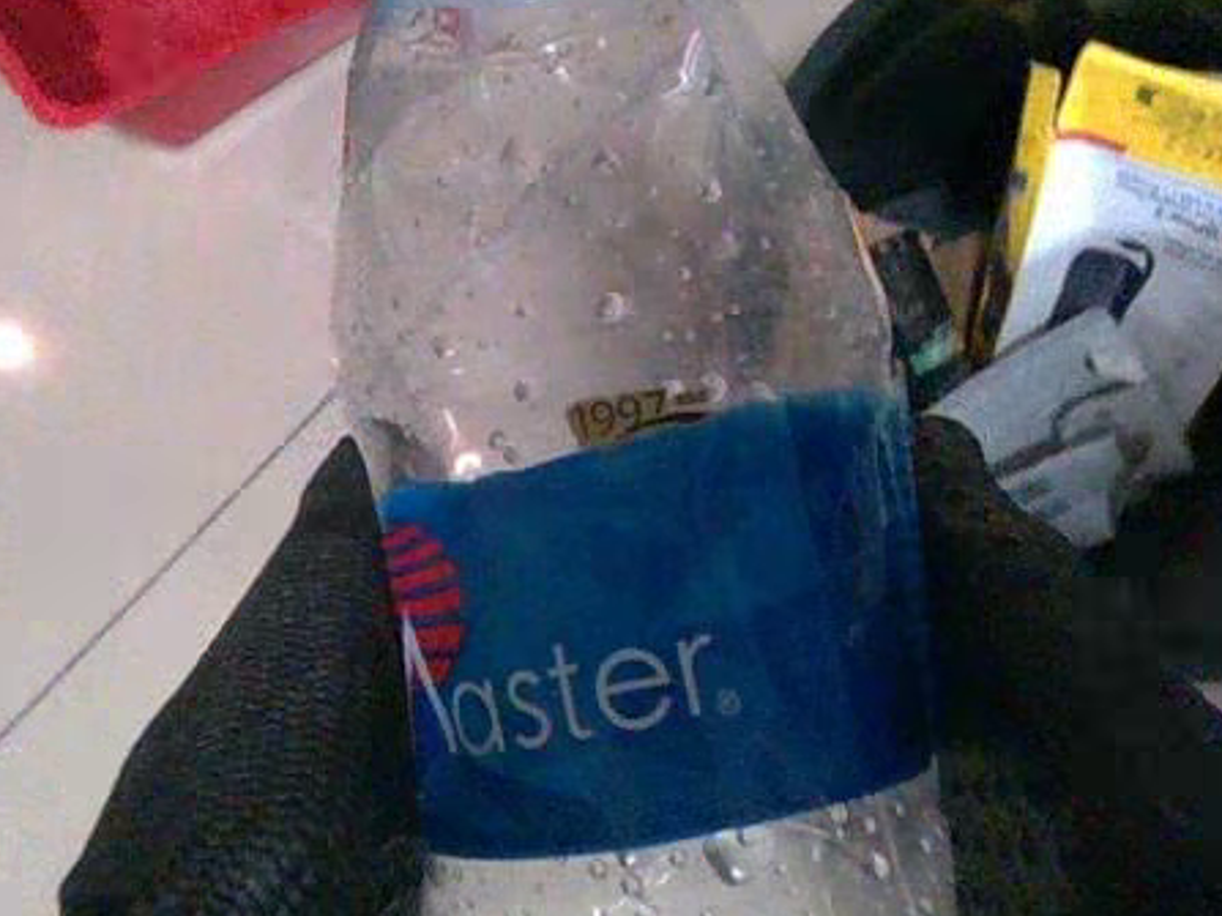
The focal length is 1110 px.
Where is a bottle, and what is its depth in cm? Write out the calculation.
Pixel: (621, 395)
Edges: (354, 428), (892, 376)
Apparent size = sqrt((892 - 354)**2 + (428 - 376)**2) = 541 px
Actual size ~ 4.0 cm
Distance from the camera = focal length * actual size / apparent size = 1110 * 4.0 / 541 = 8.2 cm
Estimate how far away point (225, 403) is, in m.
0.632
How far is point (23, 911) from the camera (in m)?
0.629
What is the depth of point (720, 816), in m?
0.070
